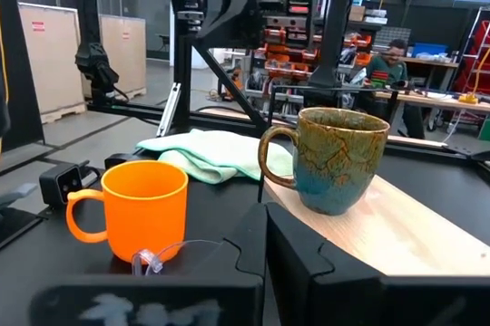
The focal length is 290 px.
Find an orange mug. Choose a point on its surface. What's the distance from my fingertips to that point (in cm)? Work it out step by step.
Where the fingertips would meet: at (263, 214), depth ≈ 10.9 cm
Orange mug: at (150, 199), depth ≈ 27.6 cm
Ahead = object depth - fingertip depth = 27.6 - 10.9 = 16.7 cm
Right of the fingertips ≈ -9.0 cm
Down from the fingertips ≈ 1.4 cm
Straight-line distance = √(ahead² + right² + down²) = √(16.7² + (-9.0)² + 1.4²) = 19.0 cm
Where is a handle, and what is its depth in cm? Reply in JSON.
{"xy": [87, 194], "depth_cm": 28.9}
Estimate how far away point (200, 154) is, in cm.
54.3
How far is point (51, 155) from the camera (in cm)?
253.3
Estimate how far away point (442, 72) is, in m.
3.91
